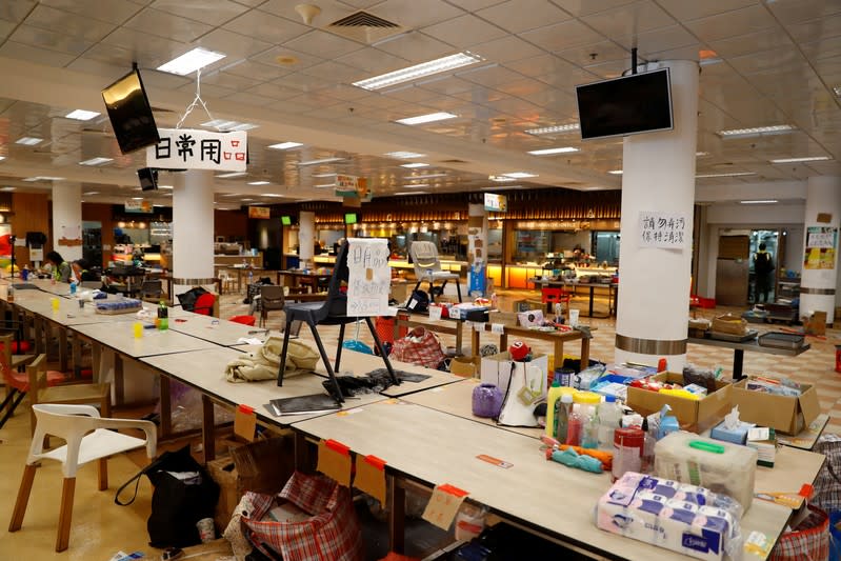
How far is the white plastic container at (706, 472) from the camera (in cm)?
181.4
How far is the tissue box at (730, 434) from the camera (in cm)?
222.5
